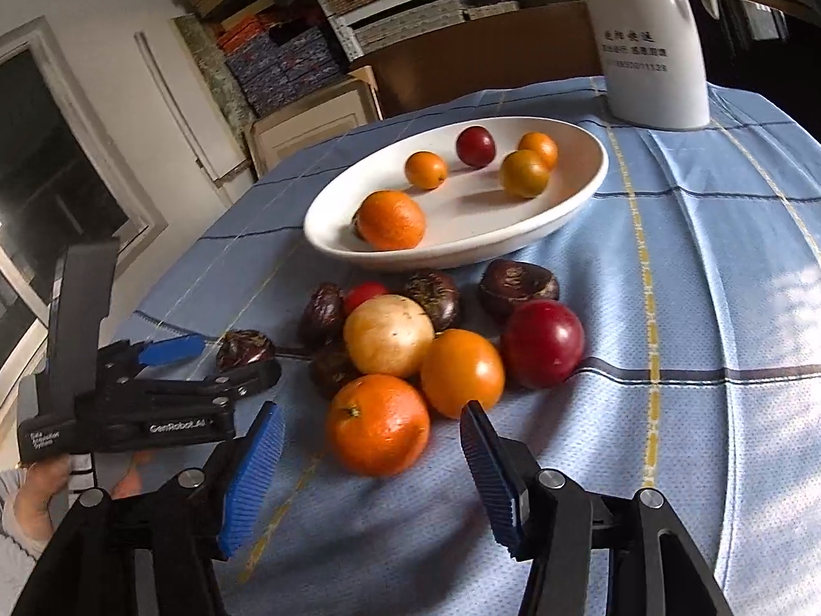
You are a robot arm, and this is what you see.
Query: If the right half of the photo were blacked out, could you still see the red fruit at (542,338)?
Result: No
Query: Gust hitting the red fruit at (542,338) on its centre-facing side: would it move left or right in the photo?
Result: Right
